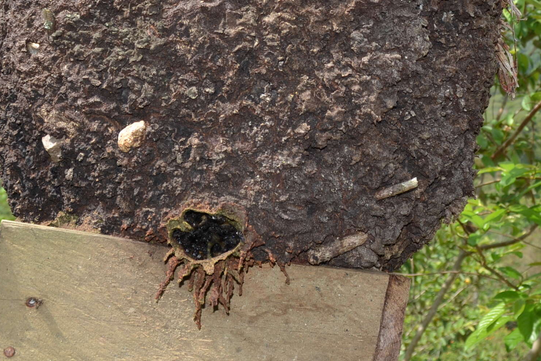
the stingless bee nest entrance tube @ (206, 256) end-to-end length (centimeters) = 7.8
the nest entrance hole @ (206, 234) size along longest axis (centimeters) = 5.0
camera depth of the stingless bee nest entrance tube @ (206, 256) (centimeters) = 68.9
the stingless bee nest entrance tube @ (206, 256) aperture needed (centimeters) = 5.3
